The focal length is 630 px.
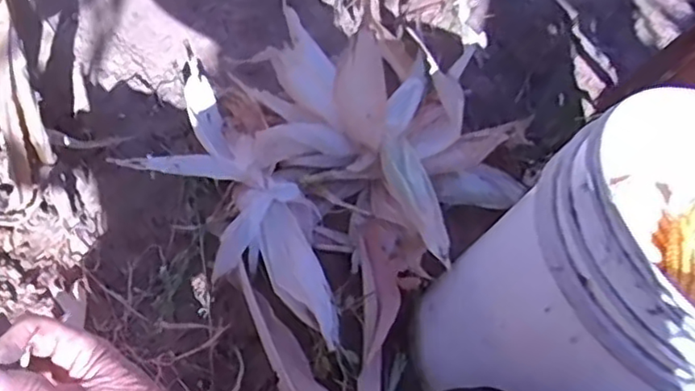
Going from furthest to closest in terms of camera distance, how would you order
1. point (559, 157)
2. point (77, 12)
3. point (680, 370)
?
point (77, 12)
point (559, 157)
point (680, 370)

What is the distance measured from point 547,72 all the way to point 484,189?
400 mm

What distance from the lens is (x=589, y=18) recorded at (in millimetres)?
1418

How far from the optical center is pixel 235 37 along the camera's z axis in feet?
3.837

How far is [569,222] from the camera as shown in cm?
61.0

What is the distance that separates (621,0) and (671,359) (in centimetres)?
110.1

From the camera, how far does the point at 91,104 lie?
0.968 m

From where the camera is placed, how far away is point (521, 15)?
1.354 metres

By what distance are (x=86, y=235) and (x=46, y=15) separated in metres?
0.398

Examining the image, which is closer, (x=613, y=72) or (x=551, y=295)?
(x=551, y=295)

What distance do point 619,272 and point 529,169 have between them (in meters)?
0.651

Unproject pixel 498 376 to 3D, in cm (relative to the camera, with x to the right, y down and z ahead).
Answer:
(15.7, 19.8, 72.2)

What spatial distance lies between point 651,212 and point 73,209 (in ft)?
2.505

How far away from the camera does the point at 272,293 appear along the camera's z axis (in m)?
0.823

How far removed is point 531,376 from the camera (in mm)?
686

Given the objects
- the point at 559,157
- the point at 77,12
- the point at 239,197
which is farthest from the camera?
the point at 77,12

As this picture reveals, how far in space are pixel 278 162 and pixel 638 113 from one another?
43.6cm

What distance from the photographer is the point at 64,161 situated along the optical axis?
3.070 ft

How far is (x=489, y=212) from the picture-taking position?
3.460 feet

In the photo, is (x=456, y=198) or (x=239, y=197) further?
(x=456, y=198)

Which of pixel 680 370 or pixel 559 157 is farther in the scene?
pixel 559 157

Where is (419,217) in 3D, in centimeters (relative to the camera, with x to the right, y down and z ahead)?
(8.5, 2.9, 84.0)

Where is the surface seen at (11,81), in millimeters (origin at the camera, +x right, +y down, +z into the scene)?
(-367, -129, 640)
